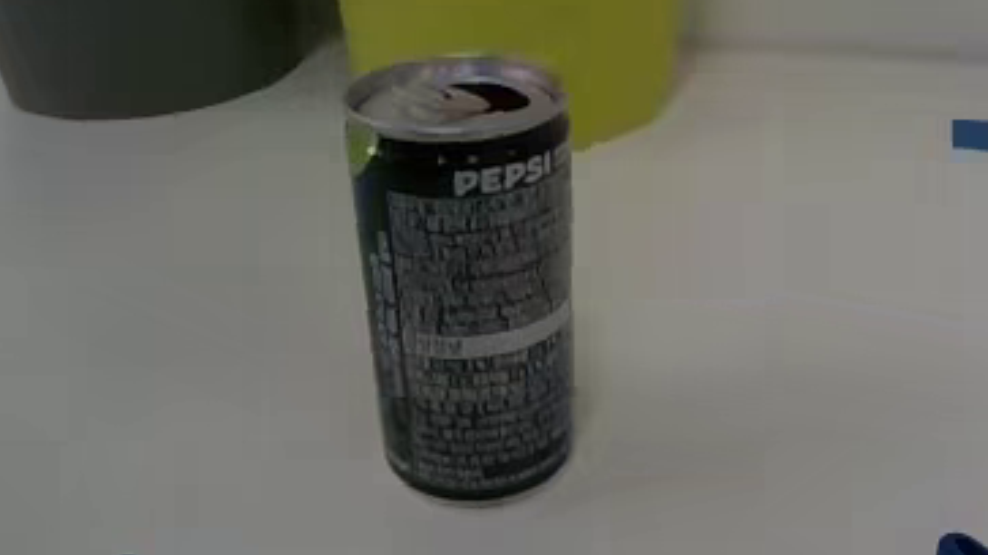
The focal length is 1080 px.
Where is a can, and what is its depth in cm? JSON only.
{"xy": [464, 197], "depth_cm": 22.8}
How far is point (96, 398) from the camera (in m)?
0.318
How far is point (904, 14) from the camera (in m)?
0.576
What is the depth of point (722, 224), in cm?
41.1
